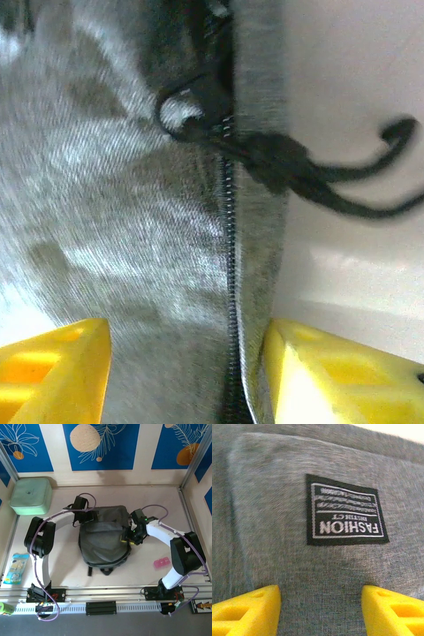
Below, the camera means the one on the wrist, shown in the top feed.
I need to center on the zipper near column 229, row 265. Shift left or right?
a) left b) right
=> b
How far should the end effector advance along its axis to be level with the zipper near column 229, row 265?
=> 1.9 centimetres.
